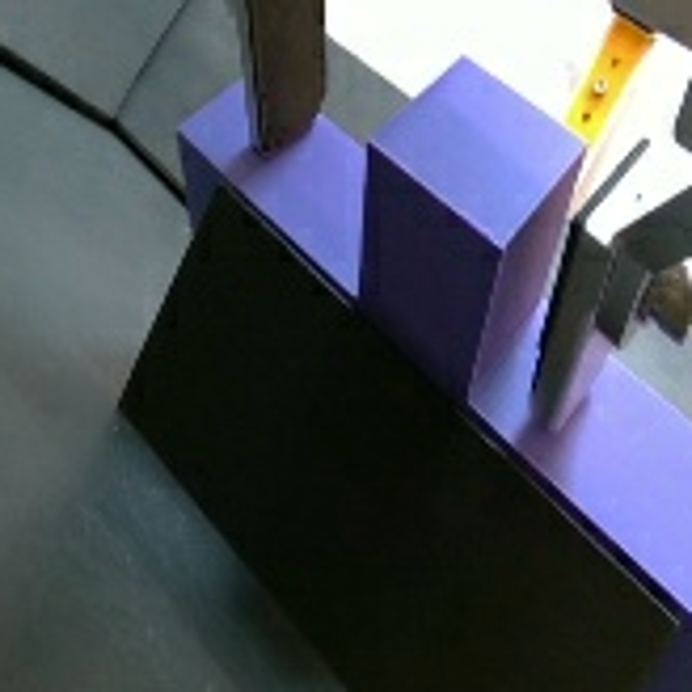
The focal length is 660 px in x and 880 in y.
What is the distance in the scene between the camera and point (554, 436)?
131 millimetres

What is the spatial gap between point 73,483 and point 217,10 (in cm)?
50.0

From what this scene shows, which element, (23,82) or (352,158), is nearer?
(352,158)

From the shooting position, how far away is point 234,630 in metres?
0.124

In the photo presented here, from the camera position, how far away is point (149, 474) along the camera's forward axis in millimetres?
148

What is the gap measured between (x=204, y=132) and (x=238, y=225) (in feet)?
0.093

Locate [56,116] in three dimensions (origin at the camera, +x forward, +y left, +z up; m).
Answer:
(0.392, 0.169, 0.101)

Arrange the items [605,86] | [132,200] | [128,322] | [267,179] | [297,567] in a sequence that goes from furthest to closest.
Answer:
1. [605,86]
2. [132,200]
3. [128,322]
4. [267,179]
5. [297,567]

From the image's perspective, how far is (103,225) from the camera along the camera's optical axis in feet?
0.915

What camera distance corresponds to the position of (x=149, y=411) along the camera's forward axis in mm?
159

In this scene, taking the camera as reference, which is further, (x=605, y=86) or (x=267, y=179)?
(x=605, y=86)

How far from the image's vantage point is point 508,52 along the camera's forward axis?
566mm

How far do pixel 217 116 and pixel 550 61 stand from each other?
45.3 centimetres

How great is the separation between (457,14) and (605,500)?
522 millimetres

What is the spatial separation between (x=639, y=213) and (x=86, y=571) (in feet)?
0.319

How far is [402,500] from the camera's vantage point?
133mm

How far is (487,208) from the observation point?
11.3cm

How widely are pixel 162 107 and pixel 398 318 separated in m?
0.410

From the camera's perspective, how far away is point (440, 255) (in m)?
0.119

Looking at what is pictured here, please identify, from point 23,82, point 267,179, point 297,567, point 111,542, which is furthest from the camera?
point 23,82

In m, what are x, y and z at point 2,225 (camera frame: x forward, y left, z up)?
(0.202, 0.103, 0.027)

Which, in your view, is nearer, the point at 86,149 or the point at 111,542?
the point at 111,542

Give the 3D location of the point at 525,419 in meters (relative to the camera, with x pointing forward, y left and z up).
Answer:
(0.133, -0.036, -0.011)
